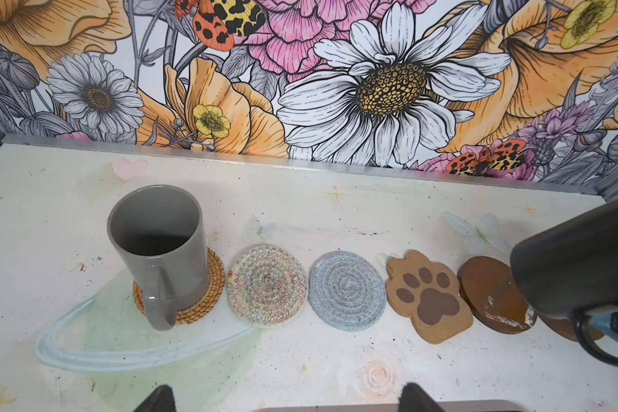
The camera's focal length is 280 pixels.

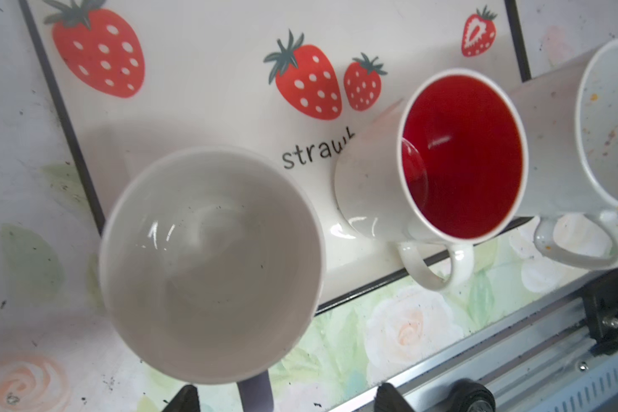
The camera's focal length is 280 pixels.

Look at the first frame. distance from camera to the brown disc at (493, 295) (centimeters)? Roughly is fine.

40cm

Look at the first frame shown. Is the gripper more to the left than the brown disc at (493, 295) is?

yes

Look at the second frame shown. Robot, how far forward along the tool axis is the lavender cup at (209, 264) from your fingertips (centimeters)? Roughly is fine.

10cm

